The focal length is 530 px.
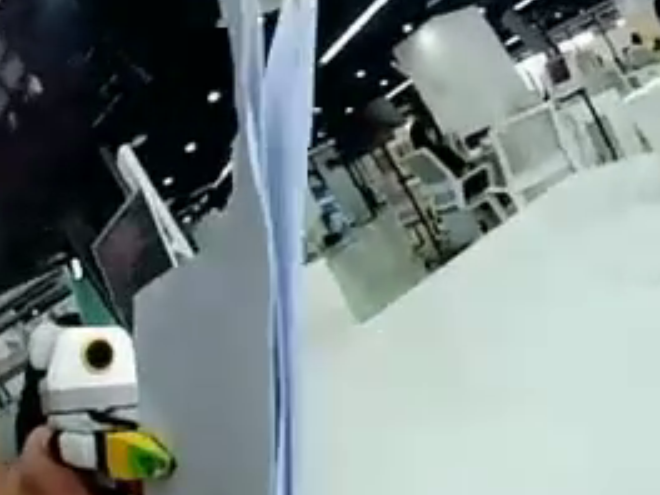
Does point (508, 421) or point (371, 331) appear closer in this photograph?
point (508, 421)

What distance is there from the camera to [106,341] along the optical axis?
0.363 m

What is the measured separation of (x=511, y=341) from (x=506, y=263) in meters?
0.280

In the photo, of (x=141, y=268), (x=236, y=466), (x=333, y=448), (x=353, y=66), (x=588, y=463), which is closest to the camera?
(x=236, y=466)

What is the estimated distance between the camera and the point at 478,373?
17.93 inches

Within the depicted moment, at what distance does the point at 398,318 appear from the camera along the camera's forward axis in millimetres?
781

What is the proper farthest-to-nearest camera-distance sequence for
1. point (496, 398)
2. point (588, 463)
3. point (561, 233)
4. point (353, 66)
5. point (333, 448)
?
point (353, 66), point (561, 233), point (333, 448), point (496, 398), point (588, 463)

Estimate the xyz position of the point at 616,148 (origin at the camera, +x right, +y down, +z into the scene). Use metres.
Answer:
(2.123, -0.824, 3.483)

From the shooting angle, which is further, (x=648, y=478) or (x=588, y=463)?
(x=588, y=463)

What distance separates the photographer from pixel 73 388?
33.4cm

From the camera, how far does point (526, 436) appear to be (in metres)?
0.322

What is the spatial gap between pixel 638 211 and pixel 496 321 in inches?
11.86

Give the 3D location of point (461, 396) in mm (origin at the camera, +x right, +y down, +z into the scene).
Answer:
(116, 124, 433)

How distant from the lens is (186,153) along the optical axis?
548.0 centimetres

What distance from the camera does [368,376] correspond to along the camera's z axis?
0.607 meters

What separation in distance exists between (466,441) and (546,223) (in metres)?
0.601

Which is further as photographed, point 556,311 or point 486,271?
point 486,271

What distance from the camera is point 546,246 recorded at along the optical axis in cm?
73.0

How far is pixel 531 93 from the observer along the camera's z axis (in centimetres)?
599.9

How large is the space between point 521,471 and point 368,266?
17.189 feet

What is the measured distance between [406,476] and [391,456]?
0.042 metres

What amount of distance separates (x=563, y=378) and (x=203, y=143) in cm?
547.0

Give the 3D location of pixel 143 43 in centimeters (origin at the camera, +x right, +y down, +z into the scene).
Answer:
(-131.2, -157.4, 355.5)
